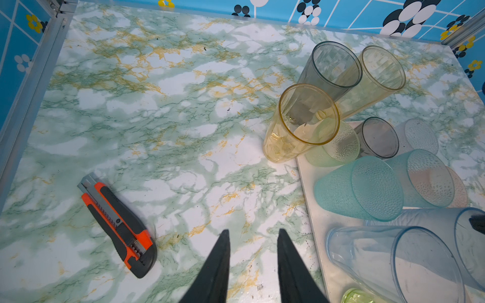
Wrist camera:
A guess about which side of the translucent amber tumbler near (287, 143) the orange-and-black utility knife near (127, 231) is on turned out correct. Which side was guessed, left or right?
left
After rotating the image 360 degrees, does the translucent amber tumbler near (287, 143) appear to the left of the orange-and-black utility knife near (127, 231)?
no
